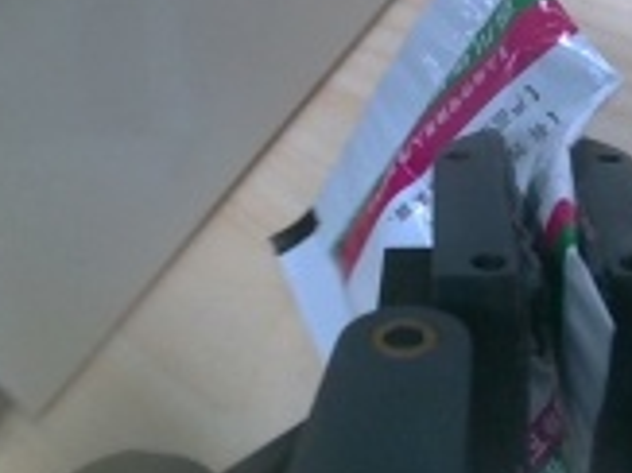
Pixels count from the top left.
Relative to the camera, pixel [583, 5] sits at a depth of 5.9in.
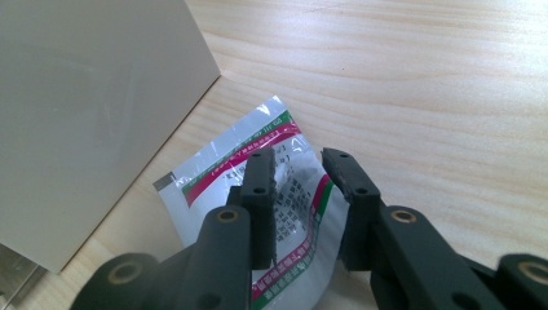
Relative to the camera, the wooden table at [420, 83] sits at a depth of 5.1in.
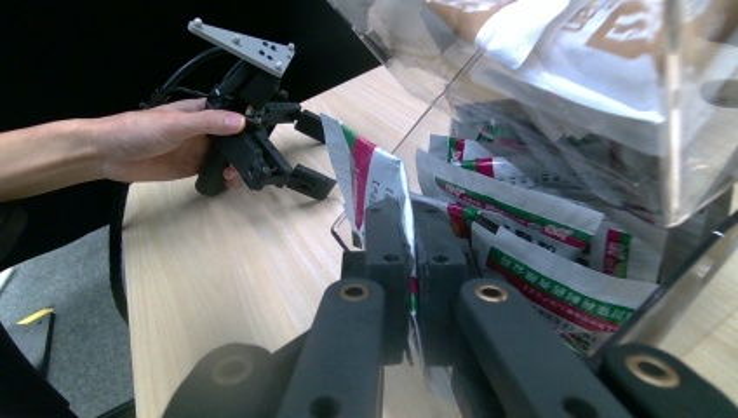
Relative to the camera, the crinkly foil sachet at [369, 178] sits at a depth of 4.6in.
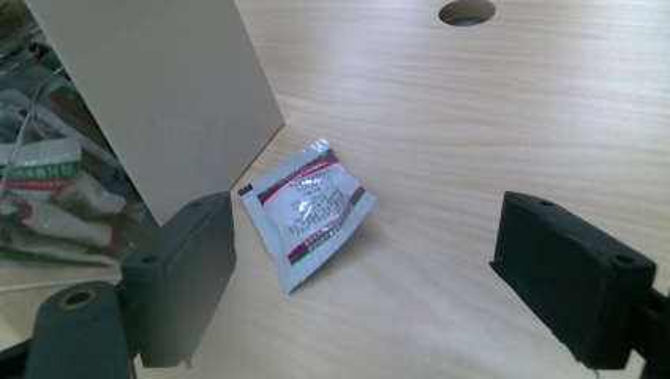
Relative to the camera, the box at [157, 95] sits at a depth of 6.9in.
